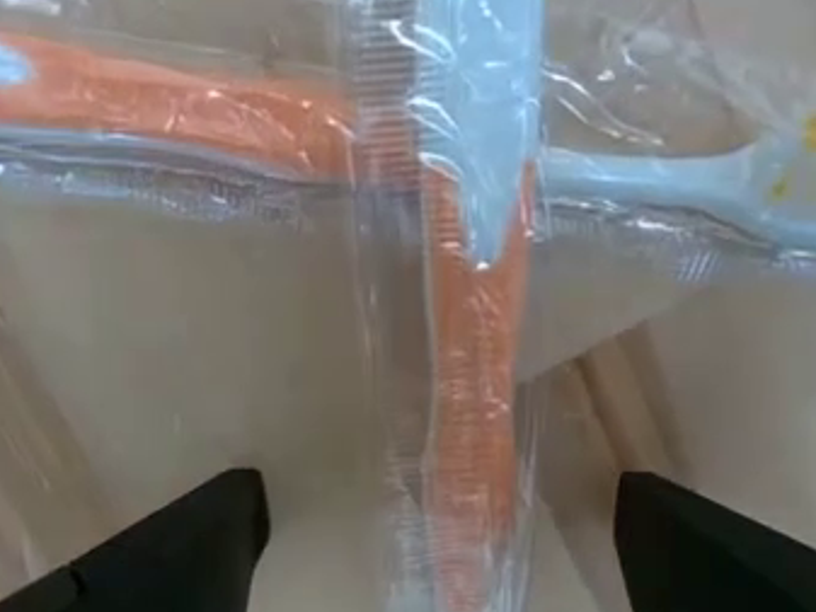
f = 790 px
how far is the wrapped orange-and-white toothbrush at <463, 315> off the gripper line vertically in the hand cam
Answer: Nudge it 1.2 inches up.
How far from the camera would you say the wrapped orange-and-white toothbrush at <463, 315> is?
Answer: Its depth is about 3.4 inches.
